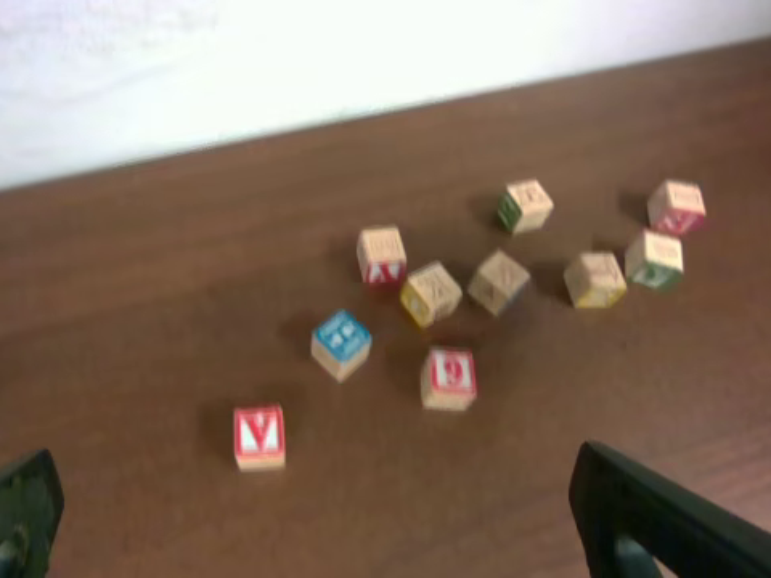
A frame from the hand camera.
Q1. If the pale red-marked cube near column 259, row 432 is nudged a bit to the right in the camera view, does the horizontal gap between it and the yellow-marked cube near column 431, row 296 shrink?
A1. yes

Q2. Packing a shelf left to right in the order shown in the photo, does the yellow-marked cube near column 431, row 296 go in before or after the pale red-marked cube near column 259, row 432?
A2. after

